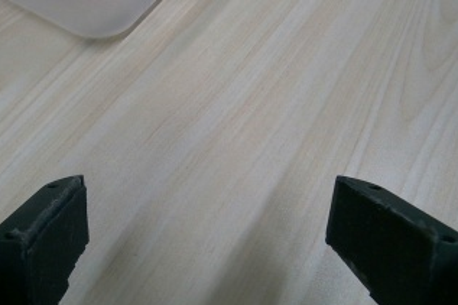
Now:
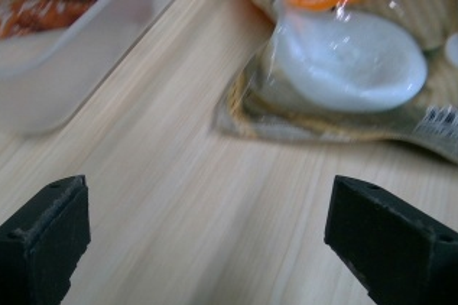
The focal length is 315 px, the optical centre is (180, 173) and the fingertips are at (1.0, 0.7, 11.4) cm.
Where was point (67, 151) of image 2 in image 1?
[127, 59]
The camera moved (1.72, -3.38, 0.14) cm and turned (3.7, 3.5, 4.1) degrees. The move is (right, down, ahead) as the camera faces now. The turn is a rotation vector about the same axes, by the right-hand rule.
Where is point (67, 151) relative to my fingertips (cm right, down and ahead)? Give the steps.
In image 1: (127, 59)
Lens distortion: small
Corrected for the turn = (127, 59) rotated by (-3.7, -3.5, -4.1) degrees = (101, 85)
Disparity in y = 85 - 151 = -66 px
Pixels from centre = 85 - 173 = -88 px
Depth = (focal length * move down - pixels from centre * move ahead) / disparity = (315 * (-3.38) - (-88) * 0.14) / (-66) = (-1064.7 - (-12.32)) / (-66) = -1052.38 / (-66) = 15.9 cm
Right of the camera = (x - centre x) * depth / focal length = (67 - 180) * 15.9 / 315 = -5.7 cm
Down from the camera = (y - centre y) * depth / focal length = (151 - 173) * 15.9 / 315 = -1.1 cm
Offset = (right, down, depth) - fingertips = (-5.7, -1.1, 15.9) - (1.0, 0.7, 11.4) = (-6.7, -1.8, 4.5) cm
Between the fingers? no
